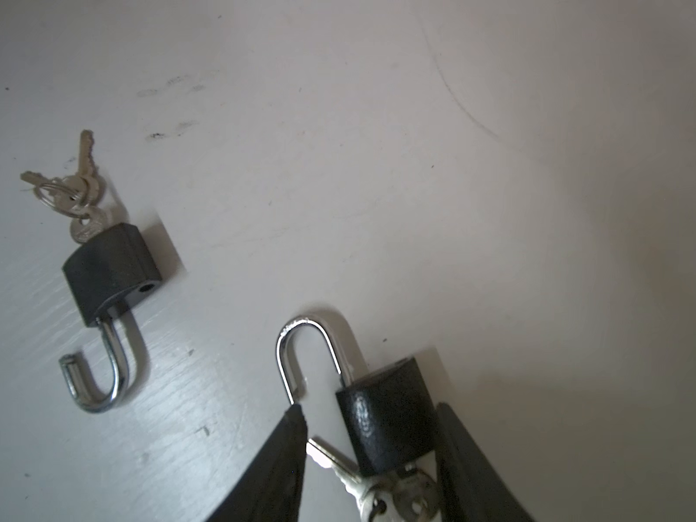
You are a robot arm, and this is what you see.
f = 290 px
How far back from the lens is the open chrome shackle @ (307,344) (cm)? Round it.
Around 12 cm.
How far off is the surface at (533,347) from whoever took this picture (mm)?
Around 112 mm.
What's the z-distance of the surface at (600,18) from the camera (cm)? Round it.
Around 13 cm.
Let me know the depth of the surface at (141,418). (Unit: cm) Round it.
Around 13 cm.
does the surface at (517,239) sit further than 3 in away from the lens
Yes.
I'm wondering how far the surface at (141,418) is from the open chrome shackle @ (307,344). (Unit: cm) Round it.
Around 7 cm.
